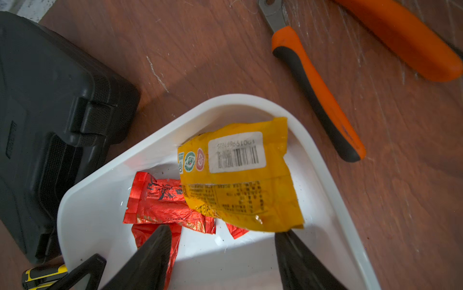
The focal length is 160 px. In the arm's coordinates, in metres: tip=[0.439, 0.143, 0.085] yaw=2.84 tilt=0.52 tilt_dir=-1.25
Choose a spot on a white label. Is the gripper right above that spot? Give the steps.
White label: at (237, 152)
Where the gripper would land: (247, 194)
Error right in the picture ≈ 0.007 m (measured parallel to the ground, though from here the point appears left of the landing spot)
Error up in the picture ≈ 0.046 m
Picture right, in the arm's axes = (cos(yaw), sin(yaw)) = (cos(2.84), sin(2.84)) = (-0.955, 0.297)
Picture up, in the arm's axes = (-sin(yaw), cos(yaw)) = (-0.297, -0.955)
Move = error right * picture right + error up * picture up = 0.007 * (-0.955, 0.297) + 0.046 * (-0.297, -0.955) = (-0.020, -0.042) m
New position = tip + move = (0.439, 0.143) + (-0.020, -0.042) = (0.419, 0.101) m
Distance to move = sqrt((-0.020)^2 + (-0.042)^2) = 0.047 m
Lined up (within 0.02 m)? 0.047 >= 0.02, so no
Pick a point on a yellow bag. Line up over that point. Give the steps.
Yellow bag: at (237, 182)
Where the gripper would land: (247, 194)
Error right in the picture ≈ 0.007 m (measured parallel to the ground, though from here the point appears left of the landing spot)
Error up in the picture ≈ 0.031 m
Picture right, in the arm's axes = (cos(yaw), sin(yaw)) = (cos(2.84), sin(2.84)) = (-0.955, 0.297)
Picture up, in the arm's axes = (-sin(yaw), cos(yaw)) = (-0.297, -0.955)
Move = error right * picture right + error up * picture up = 0.007 * (-0.955, 0.297) + 0.031 * (-0.297, -0.955) = (-0.016, -0.028) m
New position = tip + move = (0.439, 0.143) + (-0.016, -0.028) = (0.423, 0.115) m
Distance to move = sqrt((-0.016)^2 + (-0.028)^2) = 0.032 m
Lined up before moving (within 0.02 m)? 0.032 >= 0.02, so no
